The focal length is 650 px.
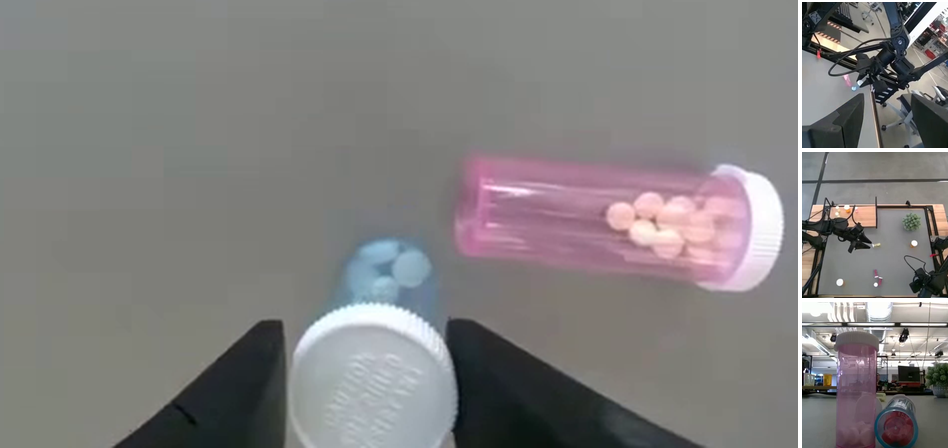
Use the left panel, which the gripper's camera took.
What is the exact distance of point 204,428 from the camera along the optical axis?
67 mm

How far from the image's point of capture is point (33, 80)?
5.24 inches

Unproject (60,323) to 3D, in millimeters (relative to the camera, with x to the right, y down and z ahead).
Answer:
(-81, 24, 146)

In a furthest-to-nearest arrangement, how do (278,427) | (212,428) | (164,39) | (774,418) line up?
(774,418) > (164,39) > (278,427) > (212,428)

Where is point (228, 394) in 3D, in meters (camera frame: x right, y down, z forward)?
(-0.021, 0.021, 0.076)

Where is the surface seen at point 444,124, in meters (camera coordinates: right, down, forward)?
(0.009, -0.022, 0.146)

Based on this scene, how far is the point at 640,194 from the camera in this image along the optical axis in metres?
0.15

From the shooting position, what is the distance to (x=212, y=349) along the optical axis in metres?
0.15

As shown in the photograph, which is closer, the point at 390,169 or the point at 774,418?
the point at 390,169

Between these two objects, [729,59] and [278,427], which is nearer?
[278,427]

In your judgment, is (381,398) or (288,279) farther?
(288,279)

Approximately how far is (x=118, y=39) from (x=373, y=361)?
92 millimetres

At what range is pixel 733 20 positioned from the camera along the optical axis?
0.15 meters

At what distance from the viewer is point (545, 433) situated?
7.1 cm

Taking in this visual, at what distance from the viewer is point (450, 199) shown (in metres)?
0.15

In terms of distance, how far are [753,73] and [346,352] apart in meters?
0.11

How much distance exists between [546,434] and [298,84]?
9.5cm

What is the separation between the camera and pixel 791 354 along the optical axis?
16.8 cm

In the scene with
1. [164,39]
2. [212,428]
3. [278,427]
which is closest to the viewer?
[212,428]

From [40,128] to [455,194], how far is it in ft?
0.31

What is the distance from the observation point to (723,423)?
6.69 inches

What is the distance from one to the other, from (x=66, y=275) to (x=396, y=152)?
0.08 metres

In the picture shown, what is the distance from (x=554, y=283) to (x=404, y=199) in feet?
0.13
